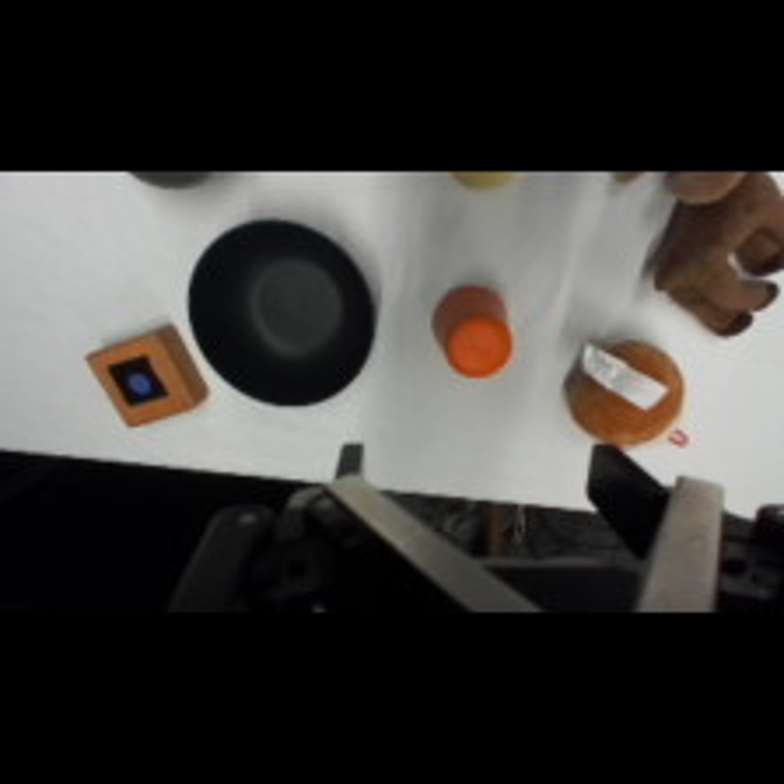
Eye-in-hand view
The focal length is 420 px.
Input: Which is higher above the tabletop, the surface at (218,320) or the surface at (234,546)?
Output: The surface at (234,546).
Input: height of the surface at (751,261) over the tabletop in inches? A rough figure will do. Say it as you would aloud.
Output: One inch.
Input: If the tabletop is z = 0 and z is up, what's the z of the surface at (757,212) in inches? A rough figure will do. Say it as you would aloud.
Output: Two inches.
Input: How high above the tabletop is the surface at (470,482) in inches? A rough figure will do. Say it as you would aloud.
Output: Zero inches.
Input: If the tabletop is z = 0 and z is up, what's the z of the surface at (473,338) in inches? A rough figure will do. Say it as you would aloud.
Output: Three inches.
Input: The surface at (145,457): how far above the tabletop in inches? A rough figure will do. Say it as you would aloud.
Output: Zero inches.
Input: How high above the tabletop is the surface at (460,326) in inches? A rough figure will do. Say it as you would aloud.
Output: Three inches.
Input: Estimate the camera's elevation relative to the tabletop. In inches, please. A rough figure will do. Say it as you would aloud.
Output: Seventeen inches.
